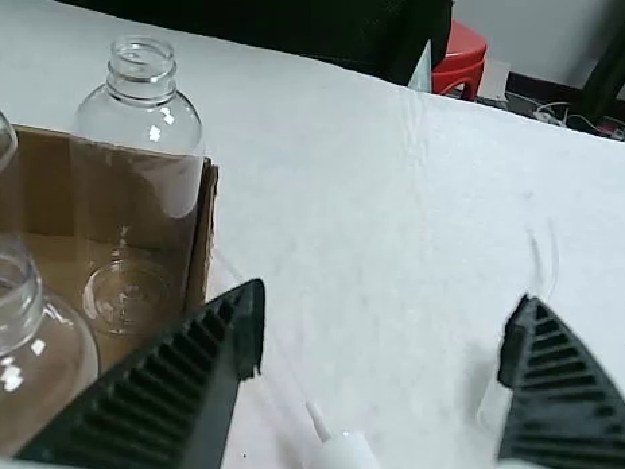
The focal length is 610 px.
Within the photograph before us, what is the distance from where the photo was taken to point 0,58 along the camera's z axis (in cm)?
34.9

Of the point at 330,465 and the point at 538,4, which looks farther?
the point at 538,4

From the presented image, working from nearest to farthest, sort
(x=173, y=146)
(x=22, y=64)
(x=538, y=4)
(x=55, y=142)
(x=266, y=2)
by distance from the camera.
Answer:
1. (x=173, y=146)
2. (x=55, y=142)
3. (x=22, y=64)
4. (x=266, y=2)
5. (x=538, y=4)

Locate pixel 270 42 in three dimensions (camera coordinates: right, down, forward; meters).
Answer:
(-0.039, -0.176, 0.552)

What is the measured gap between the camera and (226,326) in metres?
0.105

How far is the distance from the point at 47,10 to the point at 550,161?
0.345 meters

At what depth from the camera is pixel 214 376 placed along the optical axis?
0.095 meters

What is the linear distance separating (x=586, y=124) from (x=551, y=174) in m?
1.545

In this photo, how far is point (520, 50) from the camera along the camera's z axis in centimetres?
184.0

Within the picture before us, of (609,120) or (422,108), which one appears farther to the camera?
(609,120)

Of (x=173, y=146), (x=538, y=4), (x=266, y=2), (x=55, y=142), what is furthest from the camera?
(x=538, y=4)

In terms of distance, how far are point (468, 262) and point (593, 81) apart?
169.7cm

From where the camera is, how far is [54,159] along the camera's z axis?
22.8cm

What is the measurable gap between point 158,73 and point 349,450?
131mm

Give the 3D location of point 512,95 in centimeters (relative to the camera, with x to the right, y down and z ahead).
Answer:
(62.7, -43.8, 190.7)

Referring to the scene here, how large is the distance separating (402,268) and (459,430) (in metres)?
0.083

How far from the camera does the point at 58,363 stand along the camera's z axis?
4.68 inches

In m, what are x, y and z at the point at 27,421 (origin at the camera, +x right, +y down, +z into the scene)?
(-0.054, 0.035, 0.115)

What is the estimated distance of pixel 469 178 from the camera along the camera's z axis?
36.3 centimetres

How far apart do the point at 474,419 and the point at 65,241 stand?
0.600 feet

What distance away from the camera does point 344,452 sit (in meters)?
0.199

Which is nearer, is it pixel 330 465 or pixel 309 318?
pixel 330 465

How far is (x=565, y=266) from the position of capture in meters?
0.324
